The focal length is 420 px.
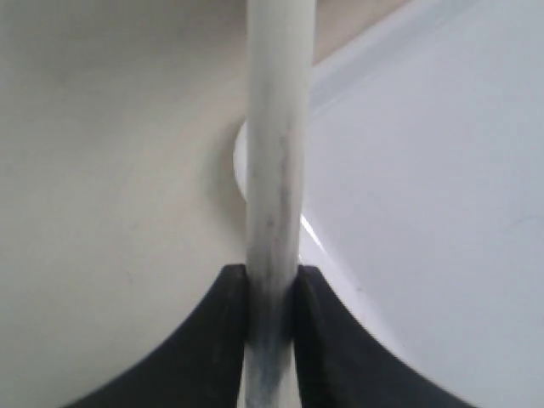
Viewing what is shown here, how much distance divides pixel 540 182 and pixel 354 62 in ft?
0.300

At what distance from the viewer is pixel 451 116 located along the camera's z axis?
17.7cm

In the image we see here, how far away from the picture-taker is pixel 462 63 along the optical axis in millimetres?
175

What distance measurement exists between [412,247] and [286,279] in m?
0.092

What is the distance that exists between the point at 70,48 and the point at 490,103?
7.47 inches

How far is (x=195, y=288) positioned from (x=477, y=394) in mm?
135

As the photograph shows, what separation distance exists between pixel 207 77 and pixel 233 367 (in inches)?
5.47

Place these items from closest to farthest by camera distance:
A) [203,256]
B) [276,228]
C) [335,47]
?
[276,228]
[335,47]
[203,256]

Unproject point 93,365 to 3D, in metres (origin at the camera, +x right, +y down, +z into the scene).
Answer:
(-0.090, 0.091, 0.214)

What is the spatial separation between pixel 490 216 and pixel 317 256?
75mm

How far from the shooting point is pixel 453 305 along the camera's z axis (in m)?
0.184

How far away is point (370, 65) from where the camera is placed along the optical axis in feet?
0.582

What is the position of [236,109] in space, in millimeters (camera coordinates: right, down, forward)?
(-15, -34, 191)

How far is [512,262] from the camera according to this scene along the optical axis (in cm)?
17.9

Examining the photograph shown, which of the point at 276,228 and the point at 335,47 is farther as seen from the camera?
the point at 335,47

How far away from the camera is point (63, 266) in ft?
0.692

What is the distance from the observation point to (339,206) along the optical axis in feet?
0.610

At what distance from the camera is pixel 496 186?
0.582 feet

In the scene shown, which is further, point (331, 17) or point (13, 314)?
point (13, 314)

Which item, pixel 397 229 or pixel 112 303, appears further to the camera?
pixel 112 303

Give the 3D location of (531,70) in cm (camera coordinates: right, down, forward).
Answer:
(10.6, -4.6, 17.1)

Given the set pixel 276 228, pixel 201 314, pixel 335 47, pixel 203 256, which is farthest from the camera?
pixel 203 256

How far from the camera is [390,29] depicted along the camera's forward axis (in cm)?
17.1
